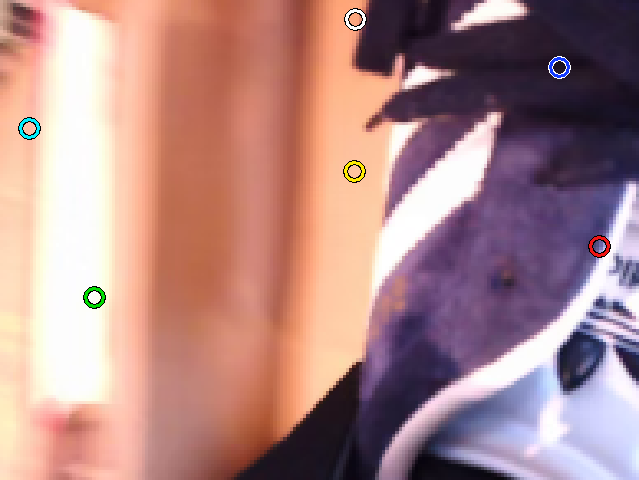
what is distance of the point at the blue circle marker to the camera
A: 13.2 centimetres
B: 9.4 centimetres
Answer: B: 9.4 centimetres
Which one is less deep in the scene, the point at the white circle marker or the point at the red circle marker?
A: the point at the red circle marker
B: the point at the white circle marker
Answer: A: the point at the red circle marker
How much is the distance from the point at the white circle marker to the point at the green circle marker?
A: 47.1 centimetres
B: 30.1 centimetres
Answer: B: 30.1 centimetres
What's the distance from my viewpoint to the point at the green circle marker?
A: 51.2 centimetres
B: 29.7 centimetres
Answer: A: 51.2 centimetres
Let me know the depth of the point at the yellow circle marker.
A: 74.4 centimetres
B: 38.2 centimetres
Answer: B: 38.2 centimetres
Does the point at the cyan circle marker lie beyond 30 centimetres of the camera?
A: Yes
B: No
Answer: A: Yes
